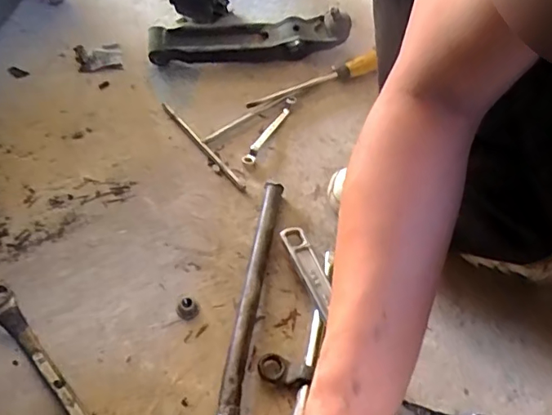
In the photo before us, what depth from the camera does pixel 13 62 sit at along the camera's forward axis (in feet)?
2.484

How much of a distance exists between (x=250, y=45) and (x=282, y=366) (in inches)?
18.90

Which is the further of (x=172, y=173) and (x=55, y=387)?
(x=172, y=173)

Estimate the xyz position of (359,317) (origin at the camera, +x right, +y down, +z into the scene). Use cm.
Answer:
(5.2, 6.9, 31.9)

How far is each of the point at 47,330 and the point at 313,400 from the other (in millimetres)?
347

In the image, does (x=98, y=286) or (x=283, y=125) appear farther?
(x=283, y=125)

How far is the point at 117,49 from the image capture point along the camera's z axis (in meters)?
0.791

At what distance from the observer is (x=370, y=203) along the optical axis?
0.329m

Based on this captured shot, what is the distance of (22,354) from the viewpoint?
530 millimetres

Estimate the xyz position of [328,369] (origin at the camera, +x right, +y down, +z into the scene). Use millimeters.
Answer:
(33, 101, 319)

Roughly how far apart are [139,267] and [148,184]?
12.2 centimetres

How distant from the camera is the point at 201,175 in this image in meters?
0.680

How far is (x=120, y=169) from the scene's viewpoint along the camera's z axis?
67.4cm

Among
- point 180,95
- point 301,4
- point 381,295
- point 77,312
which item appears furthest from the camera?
point 301,4

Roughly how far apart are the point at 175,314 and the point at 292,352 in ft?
0.440

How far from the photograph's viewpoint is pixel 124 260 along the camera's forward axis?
0.600 meters

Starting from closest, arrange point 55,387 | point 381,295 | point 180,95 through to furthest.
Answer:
point 381,295 < point 55,387 < point 180,95

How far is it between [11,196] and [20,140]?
89 millimetres

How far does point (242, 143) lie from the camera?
71.4cm

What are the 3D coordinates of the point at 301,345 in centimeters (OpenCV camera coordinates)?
(2.8, 14.8, 54.9)

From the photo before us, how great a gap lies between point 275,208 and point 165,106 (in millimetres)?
234

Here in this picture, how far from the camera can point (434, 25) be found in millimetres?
313

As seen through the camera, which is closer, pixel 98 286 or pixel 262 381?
pixel 262 381
